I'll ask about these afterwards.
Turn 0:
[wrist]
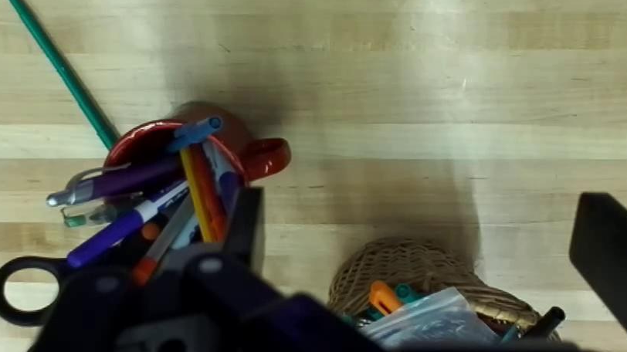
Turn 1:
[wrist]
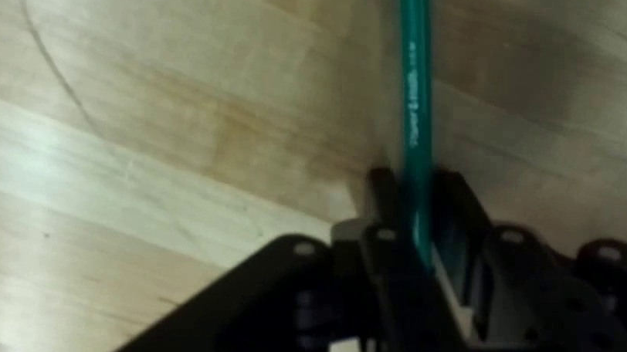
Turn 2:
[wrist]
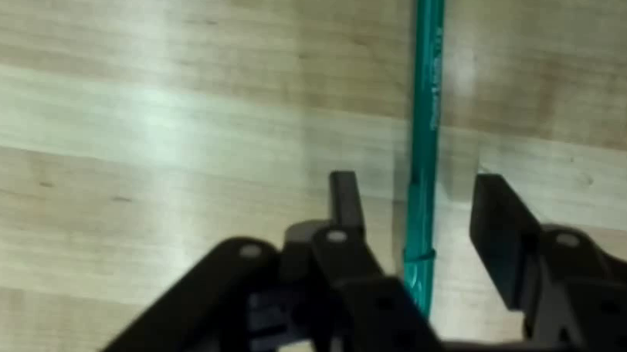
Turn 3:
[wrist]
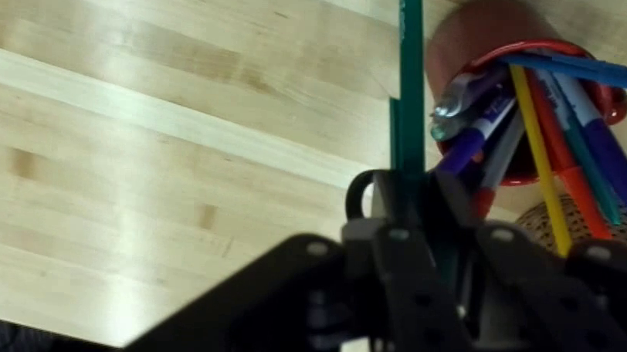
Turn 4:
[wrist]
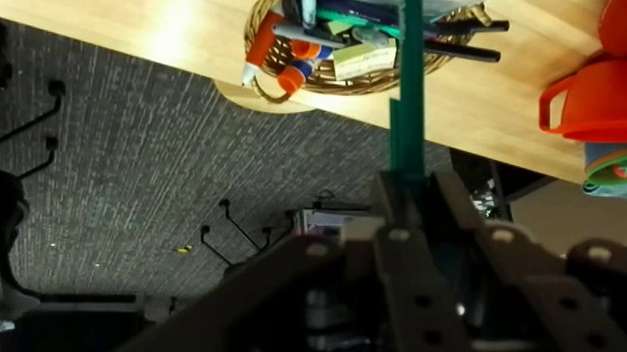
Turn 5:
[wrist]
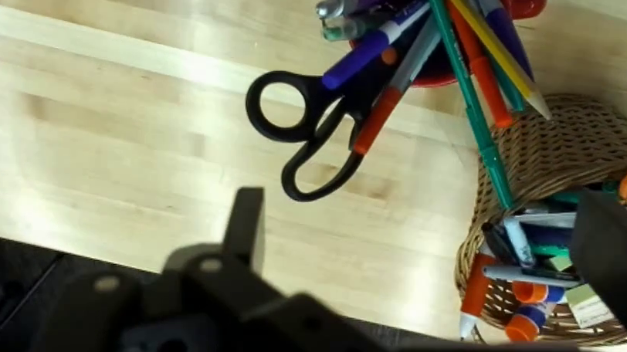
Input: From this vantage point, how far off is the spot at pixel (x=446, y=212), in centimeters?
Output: From the viewpoint of this photo, the spot at pixel (x=446, y=212) is 51.3 centimeters away.
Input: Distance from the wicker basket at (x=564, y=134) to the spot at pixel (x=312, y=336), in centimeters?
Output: The estimated distance from the wicker basket at (x=564, y=134) to the spot at pixel (x=312, y=336) is 33.2 centimeters.
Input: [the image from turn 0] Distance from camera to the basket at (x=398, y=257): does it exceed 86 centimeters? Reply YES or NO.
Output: NO
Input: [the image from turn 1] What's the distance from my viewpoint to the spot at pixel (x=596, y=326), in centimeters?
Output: Relative to the camera, the spot at pixel (x=596, y=326) sits at a depth of 9.1 centimeters.
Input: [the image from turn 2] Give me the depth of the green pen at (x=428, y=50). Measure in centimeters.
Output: The green pen at (x=428, y=50) has a depth from the camera of 15.7 centimeters.
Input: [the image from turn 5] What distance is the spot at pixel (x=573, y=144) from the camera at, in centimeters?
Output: The estimated depth of the spot at pixel (x=573, y=144) from the camera is 35.8 centimeters.
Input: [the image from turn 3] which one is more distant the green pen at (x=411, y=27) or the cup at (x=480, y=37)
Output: Out of the green pen at (x=411, y=27) and the cup at (x=480, y=37), the one further from the camera is the cup.
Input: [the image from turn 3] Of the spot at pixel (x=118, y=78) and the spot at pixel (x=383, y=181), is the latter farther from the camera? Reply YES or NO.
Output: NO
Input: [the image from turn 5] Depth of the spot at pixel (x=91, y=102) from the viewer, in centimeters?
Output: Measured from the camera, the spot at pixel (x=91, y=102) is 47.6 centimeters away.
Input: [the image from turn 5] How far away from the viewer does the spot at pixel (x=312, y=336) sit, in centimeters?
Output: The camera is separated from the spot at pixel (x=312, y=336) by 8.8 centimeters.
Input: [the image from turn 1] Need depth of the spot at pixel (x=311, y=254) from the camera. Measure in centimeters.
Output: Along the camera's viewing axis, the spot at pixel (x=311, y=254) is 11.8 centimeters out.
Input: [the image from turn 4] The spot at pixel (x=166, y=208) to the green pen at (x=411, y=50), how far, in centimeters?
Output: The spot at pixel (x=166, y=208) and the green pen at (x=411, y=50) sit about 375.5 centimeters from each other.
